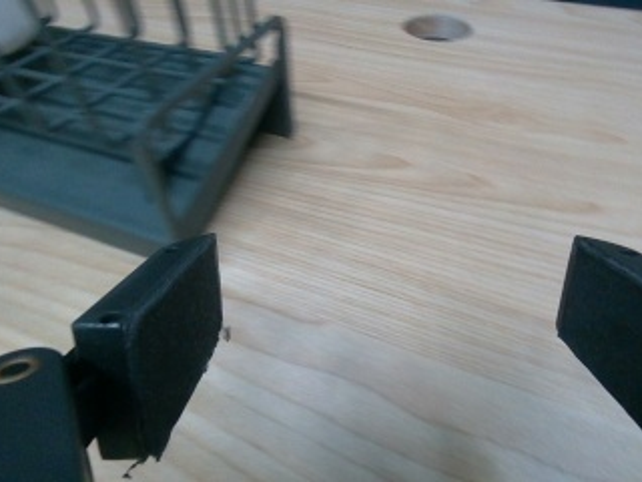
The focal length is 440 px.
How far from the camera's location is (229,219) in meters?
0.184

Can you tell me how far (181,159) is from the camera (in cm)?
17.1

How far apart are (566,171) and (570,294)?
0.428 ft

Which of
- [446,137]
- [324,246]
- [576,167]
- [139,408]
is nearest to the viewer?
[139,408]

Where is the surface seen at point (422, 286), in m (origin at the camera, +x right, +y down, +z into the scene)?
(0.037, 0.016, 0.156)

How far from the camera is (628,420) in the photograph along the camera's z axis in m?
0.119

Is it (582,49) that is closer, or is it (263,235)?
(263,235)

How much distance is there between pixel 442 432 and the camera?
121mm

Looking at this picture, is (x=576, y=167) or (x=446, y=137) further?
(x=446, y=137)

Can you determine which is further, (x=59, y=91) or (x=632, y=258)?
(x=59, y=91)

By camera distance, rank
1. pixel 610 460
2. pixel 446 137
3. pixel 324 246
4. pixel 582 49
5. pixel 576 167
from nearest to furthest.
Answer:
pixel 610 460
pixel 324 246
pixel 576 167
pixel 446 137
pixel 582 49

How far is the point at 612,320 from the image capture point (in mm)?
77

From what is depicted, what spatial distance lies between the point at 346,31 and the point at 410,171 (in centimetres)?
16.7

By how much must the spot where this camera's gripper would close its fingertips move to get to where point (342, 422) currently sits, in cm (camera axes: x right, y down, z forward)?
(-0.9, 4.4, 1.3)

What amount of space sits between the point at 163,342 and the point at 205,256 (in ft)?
0.071

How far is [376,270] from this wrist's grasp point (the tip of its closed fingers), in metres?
0.050

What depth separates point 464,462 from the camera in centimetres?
11.5

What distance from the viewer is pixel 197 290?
0.085m

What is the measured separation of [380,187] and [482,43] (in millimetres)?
172

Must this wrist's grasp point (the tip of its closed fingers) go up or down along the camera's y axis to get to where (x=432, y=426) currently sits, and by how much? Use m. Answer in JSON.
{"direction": "down", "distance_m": 0.044}

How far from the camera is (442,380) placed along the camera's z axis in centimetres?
13.1

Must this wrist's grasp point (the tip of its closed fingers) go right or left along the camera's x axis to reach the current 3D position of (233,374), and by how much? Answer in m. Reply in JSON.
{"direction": "left", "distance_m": 0.042}

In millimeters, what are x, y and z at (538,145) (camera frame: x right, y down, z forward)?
(108, -47, 210)

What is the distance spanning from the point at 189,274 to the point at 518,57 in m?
0.278

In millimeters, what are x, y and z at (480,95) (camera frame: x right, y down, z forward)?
(92, -84, 245)

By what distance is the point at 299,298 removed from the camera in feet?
0.509

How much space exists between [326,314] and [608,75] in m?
0.240
